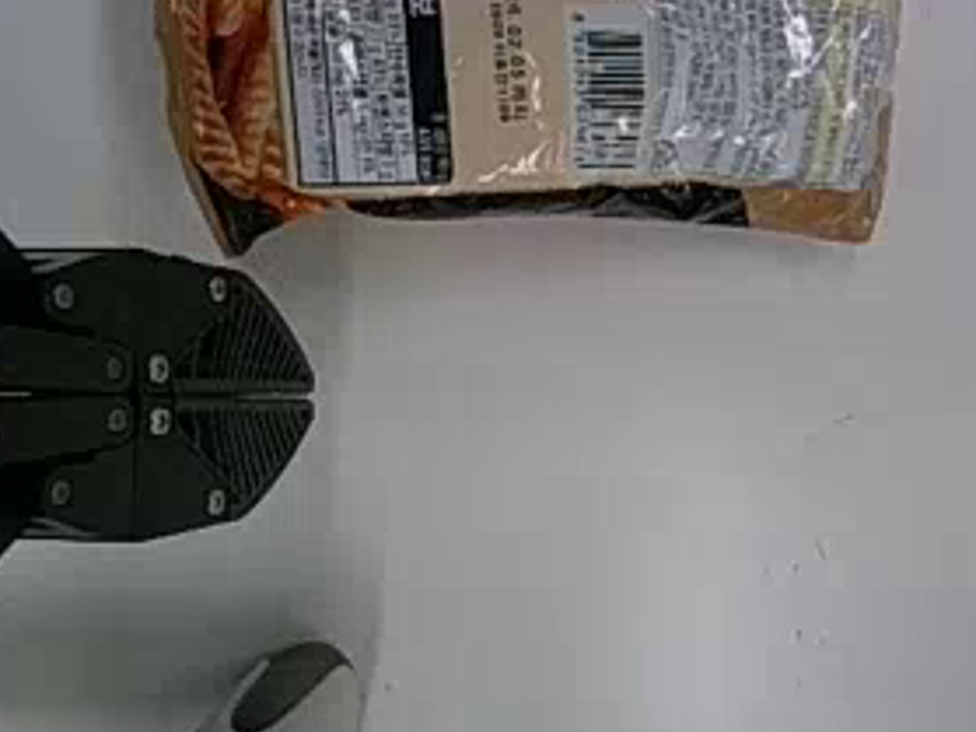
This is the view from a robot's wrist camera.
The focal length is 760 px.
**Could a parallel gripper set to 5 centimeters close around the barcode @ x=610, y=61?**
Yes

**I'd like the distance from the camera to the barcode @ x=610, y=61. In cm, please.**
19.7

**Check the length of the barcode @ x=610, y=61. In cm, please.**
3.7

